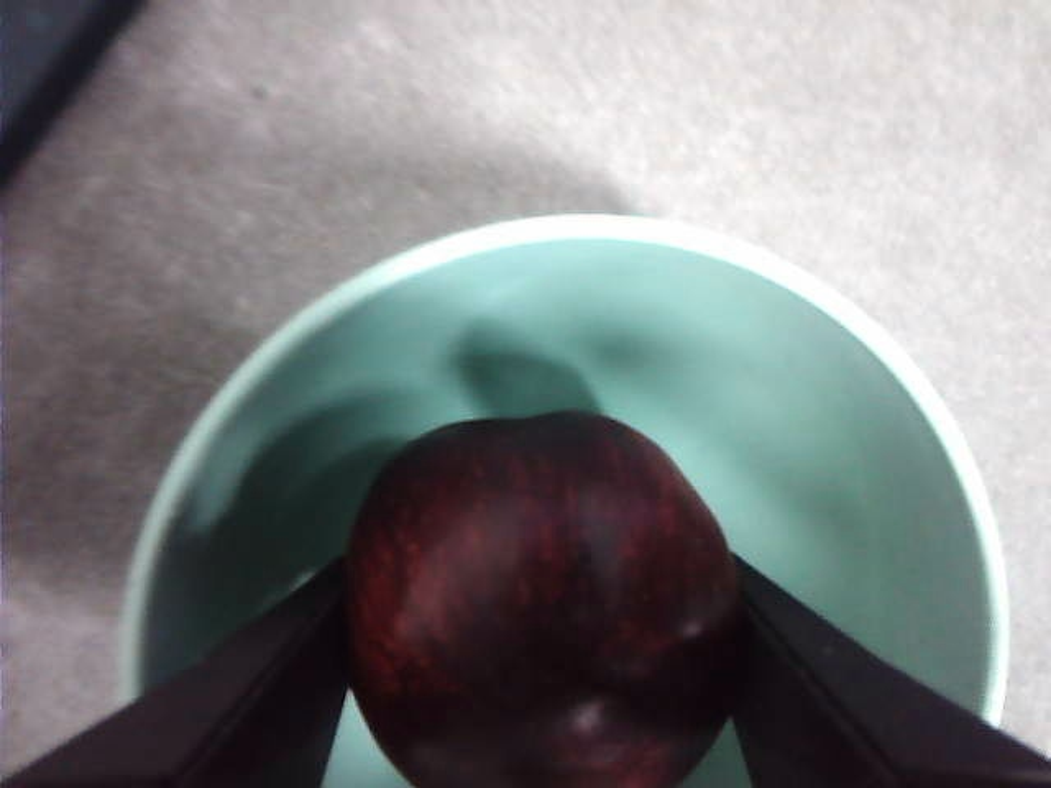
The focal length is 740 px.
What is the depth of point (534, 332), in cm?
13.8
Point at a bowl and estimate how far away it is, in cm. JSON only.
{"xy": [823, 450], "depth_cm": 12.8}
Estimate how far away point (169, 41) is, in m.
0.148
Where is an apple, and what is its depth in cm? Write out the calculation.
Location: (546, 616)
Endpoints: (348, 600), (738, 600)
Apparent span = 738 - 348 = 390 px
Physical span ~ 5.3 cm
Depth = focal length * physical span / apparent span = 740 * 5.3 / 390 = 10.1 cm
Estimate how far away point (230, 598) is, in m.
0.117
